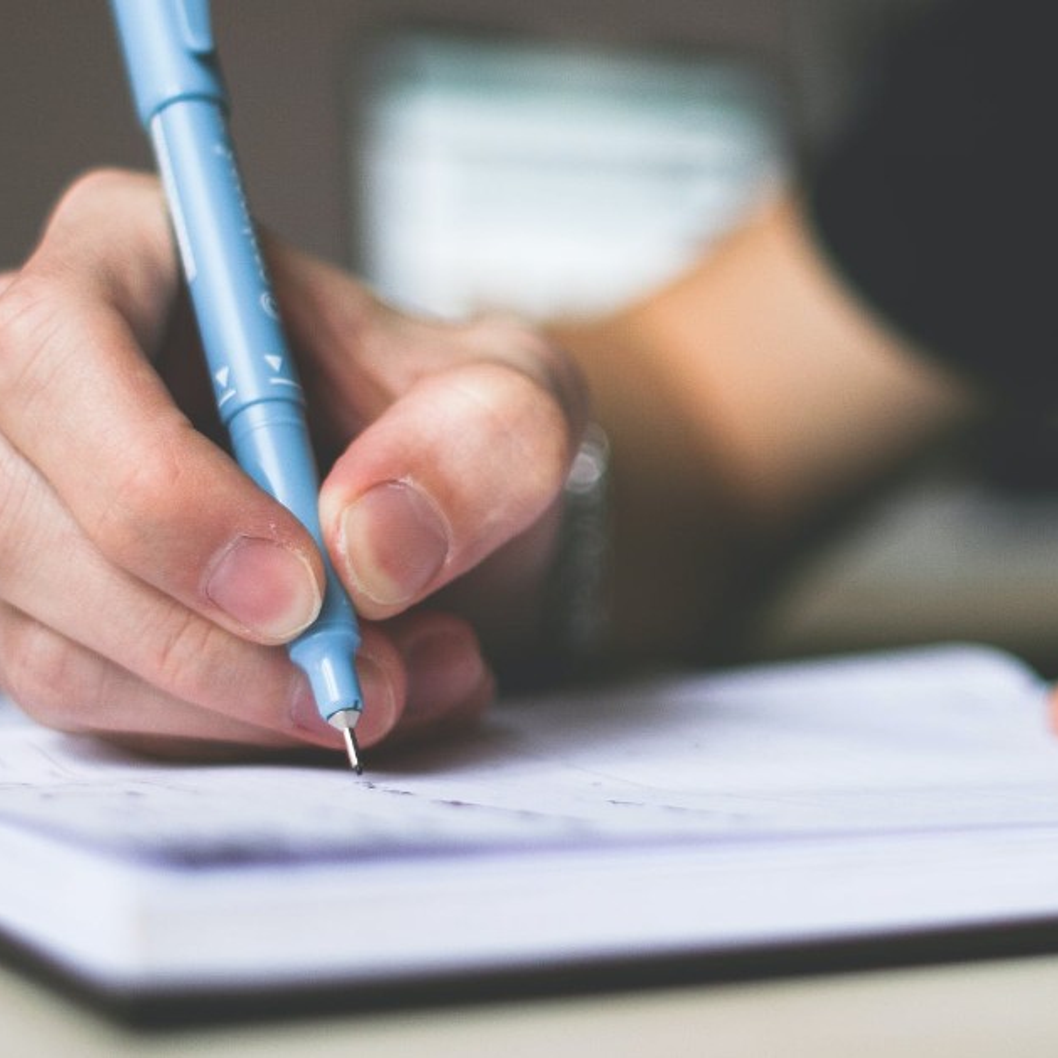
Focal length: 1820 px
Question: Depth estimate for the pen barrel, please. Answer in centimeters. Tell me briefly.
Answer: It's 25.1 cm away.

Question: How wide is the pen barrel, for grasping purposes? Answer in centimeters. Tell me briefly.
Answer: roughly 1.0 cm

